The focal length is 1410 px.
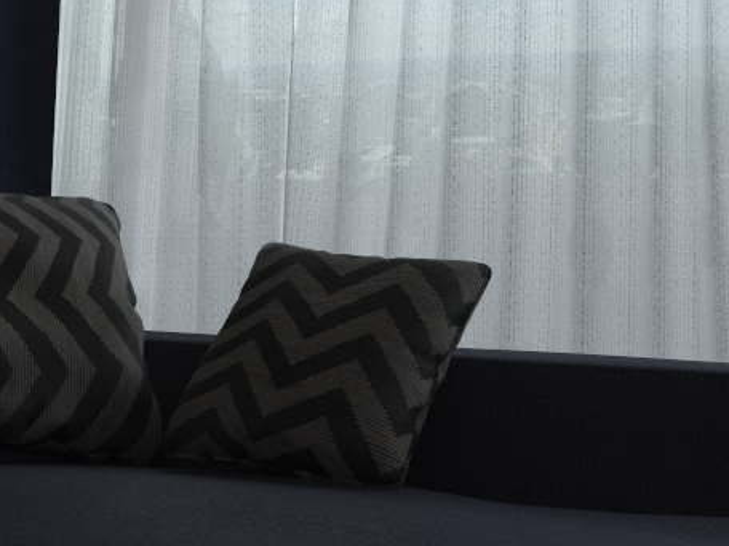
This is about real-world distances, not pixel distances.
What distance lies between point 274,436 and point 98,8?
1614mm

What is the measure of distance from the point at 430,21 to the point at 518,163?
0.38 meters

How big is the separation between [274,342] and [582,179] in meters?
0.84

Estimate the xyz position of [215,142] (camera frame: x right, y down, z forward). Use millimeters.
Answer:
(-325, -283, 3058)

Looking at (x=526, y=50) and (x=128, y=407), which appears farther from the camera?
(x=526, y=50)

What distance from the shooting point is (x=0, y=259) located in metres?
2.17

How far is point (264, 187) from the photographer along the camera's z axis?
9.91 feet

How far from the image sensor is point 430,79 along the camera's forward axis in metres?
2.89

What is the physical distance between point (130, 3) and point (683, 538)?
2.00m

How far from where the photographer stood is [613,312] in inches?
105

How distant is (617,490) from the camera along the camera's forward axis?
1988 mm

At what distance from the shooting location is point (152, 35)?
3.20m

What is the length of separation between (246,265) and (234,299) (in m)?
0.08

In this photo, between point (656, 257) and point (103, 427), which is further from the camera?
point (656, 257)

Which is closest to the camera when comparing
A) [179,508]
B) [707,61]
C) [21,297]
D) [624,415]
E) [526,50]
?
[179,508]

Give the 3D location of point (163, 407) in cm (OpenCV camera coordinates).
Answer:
(-33, 22, 233)

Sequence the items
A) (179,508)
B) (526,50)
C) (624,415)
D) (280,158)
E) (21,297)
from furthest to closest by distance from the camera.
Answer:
(280,158)
(526,50)
(21,297)
(624,415)
(179,508)

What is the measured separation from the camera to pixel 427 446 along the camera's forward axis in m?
2.12

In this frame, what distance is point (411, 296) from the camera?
2.06 meters

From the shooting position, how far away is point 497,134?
2.81m

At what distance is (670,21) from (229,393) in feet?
3.81

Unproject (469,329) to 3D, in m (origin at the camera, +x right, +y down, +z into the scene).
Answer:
(0.21, 0.11, 2.81)

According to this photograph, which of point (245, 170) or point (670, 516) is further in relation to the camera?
point (245, 170)
